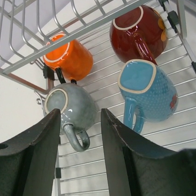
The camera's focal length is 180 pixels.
Q1. Is the dish rack at x=89, y=25 within a radius of 200 millimeters around the gripper fingertips? True or false?
A1. True.

Q2. how far is the grey cup at x=71, y=104 off the gripper centerline, left or right?
A2. 18 millimeters left.

Q3. Distance from the jaw tips to the grey cup at x=71, y=104 along the approach axis?
A3. 96 millimeters.

